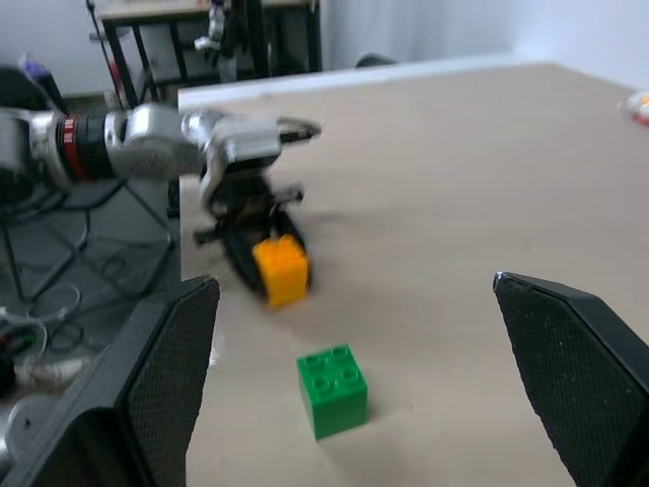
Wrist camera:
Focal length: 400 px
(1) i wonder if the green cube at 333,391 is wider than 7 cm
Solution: no
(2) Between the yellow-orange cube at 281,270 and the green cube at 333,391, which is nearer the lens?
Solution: green cube
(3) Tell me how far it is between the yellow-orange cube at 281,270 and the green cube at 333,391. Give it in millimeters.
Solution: 104
